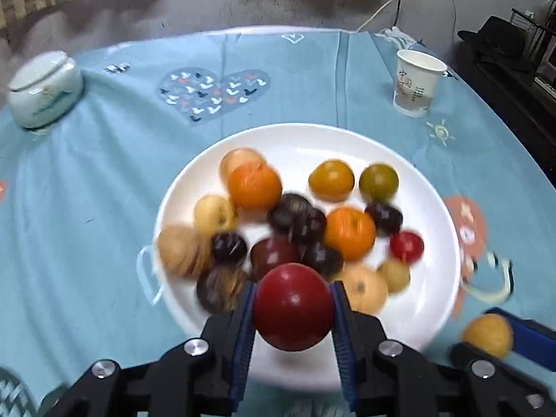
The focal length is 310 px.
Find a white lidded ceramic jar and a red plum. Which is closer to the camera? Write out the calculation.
White lidded ceramic jar: pixel (45, 91), depth ≈ 32.2 cm
Red plum: pixel (293, 314), depth ≈ 10.0 cm
Depths: 10.0 < 32.2
Closer to the camera: red plum
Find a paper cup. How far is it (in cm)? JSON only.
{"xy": [417, 84], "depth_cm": 37.0}
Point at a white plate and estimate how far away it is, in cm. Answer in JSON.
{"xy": [434, 294], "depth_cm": 23.1}
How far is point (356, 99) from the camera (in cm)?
42.0
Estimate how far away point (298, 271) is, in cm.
10.8
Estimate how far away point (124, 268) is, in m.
0.241
